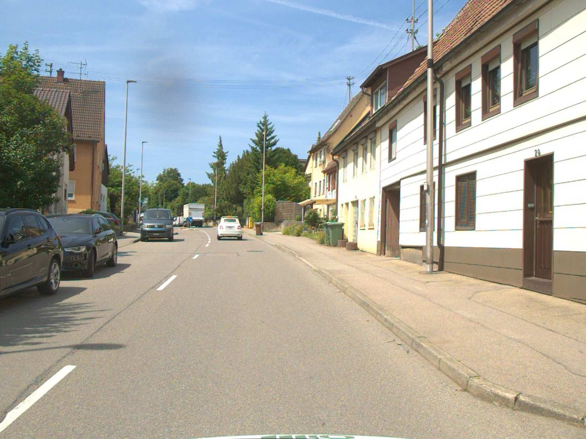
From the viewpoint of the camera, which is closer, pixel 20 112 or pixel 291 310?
pixel 291 310

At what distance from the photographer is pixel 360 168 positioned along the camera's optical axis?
83.1ft

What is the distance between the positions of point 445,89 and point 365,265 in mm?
5072

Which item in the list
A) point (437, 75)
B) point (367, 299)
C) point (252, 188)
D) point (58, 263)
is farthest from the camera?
point (252, 188)

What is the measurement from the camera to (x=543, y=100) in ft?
34.8

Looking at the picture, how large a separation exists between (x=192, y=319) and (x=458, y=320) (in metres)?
3.79

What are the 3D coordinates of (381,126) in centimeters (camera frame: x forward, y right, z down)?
(2209, 327, -331)

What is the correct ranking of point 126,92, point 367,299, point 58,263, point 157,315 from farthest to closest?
point 126,92 > point 58,263 > point 367,299 > point 157,315

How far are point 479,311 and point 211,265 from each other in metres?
10.9

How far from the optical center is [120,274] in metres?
14.8

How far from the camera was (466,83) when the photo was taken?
1411 centimetres

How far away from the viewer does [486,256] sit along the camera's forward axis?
12553mm

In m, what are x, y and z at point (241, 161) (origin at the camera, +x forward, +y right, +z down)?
(75.28, -6.55, -7.09)

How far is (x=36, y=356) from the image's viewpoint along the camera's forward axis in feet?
20.8

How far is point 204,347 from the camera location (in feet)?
22.9

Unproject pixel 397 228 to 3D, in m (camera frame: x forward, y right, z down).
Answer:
(21.51, 3.78, 0.31)

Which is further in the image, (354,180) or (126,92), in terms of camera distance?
(126,92)

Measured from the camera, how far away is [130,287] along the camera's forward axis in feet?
41.0

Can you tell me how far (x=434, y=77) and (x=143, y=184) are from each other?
208 ft

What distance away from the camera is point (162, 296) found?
1105 centimetres

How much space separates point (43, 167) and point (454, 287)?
14415 mm

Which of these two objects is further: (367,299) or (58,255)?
(58,255)

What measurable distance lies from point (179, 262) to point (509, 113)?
11.2m
